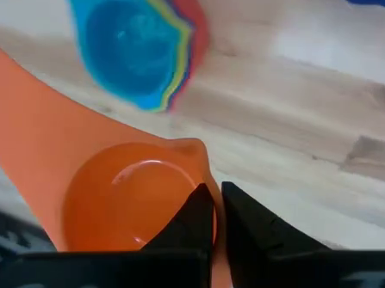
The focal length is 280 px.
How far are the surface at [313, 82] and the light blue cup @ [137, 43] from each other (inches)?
Somewhere around 5.4 inches.

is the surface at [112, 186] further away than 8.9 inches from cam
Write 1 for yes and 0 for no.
0

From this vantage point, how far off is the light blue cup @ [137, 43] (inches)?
Approximately 7.2 inches.

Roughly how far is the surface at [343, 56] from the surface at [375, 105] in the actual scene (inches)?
It comes to 1.9 inches.

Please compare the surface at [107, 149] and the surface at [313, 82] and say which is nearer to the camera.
The nearer one is the surface at [107, 149].

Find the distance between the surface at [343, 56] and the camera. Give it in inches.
I'd say 8.0 inches.

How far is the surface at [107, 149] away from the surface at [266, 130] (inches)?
About 7.1 inches, straight-line.

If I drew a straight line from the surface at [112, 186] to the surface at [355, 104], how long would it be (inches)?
It's about 7.8 inches.

